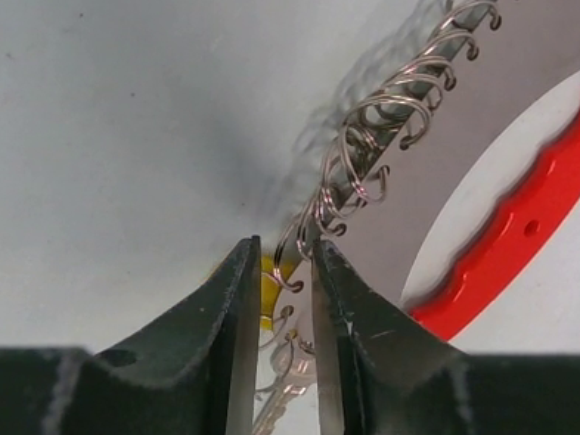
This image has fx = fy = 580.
Q1. Does the camera see the spot at x=365, y=161 from a shorter distance than the spot at x=294, y=391?
(A) No (B) Yes
A1. (B) Yes

Q2. Does the spot at x=372, y=139 lie beyond 8 cm of the camera?
(A) Yes (B) No
A2. (A) Yes

Q3. Need depth of the spot at x=565, y=44 from the camera.
(A) 17.4 cm (B) 8.5 cm
A3. (A) 17.4 cm

Q4. whether the spot at x=477, y=55 is farther from the viewer than the spot at x=179, y=127
(A) Yes (B) No
A4. (A) Yes

Q5. How far from the camera would you say the spot at x=492, y=232 is?
(A) 39.1 cm (B) 20.1 cm
A5. (B) 20.1 cm

